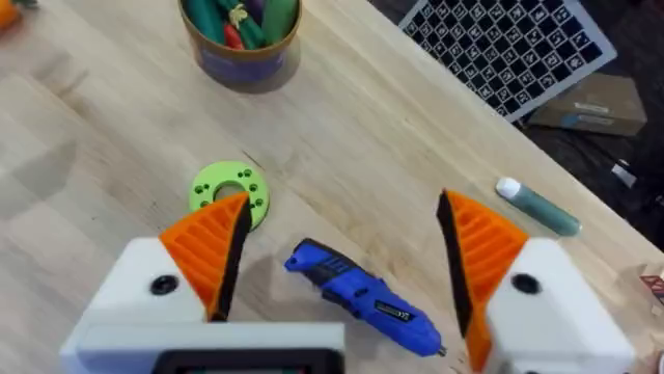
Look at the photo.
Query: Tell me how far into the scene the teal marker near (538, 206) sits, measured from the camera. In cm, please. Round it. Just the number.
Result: 55
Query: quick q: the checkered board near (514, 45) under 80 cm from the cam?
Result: no
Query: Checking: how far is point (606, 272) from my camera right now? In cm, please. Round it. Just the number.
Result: 58
